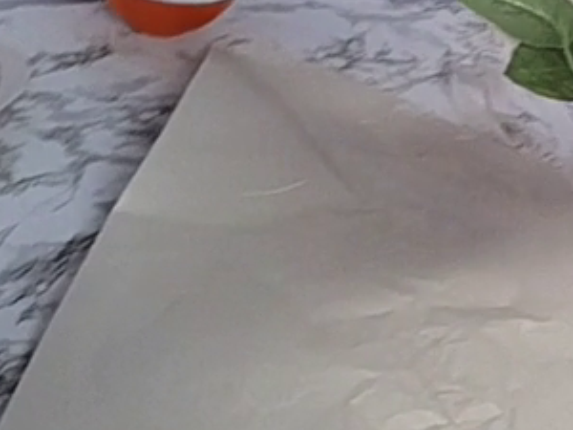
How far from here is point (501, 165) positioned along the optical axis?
1.714 ft

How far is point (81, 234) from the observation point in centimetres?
35.1

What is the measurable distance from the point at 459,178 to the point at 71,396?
0.332m

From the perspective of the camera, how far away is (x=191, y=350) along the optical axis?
12.89 inches

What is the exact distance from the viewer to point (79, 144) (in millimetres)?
391

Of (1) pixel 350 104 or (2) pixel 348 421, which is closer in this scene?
(2) pixel 348 421

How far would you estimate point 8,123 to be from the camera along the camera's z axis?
1.258 feet

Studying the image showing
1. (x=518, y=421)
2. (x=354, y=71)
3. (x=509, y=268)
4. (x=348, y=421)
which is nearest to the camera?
(x=348, y=421)

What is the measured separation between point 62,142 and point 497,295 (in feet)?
1.001

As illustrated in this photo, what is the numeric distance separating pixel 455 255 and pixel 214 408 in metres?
0.209

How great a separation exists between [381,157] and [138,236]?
19.8 centimetres

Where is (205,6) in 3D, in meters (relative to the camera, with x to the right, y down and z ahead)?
(-0.057, -0.149, 0.443)

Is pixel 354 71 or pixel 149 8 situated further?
pixel 354 71

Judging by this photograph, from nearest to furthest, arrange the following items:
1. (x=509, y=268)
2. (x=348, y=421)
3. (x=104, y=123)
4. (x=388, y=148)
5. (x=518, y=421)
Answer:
(x=348, y=421) → (x=518, y=421) → (x=104, y=123) → (x=509, y=268) → (x=388, y=148)

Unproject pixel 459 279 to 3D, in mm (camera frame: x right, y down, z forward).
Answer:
(117, 42, 423)

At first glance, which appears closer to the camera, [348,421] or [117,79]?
[348,421]

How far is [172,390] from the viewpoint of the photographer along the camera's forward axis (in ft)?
1.018

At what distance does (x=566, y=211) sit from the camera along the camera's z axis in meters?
0.517

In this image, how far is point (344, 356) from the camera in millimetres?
356

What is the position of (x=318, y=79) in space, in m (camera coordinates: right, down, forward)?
(0.025, -0.108, 0.508)

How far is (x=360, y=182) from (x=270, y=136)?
70 millimetres

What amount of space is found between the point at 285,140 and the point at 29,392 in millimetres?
248

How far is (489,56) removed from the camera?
63.9 cm
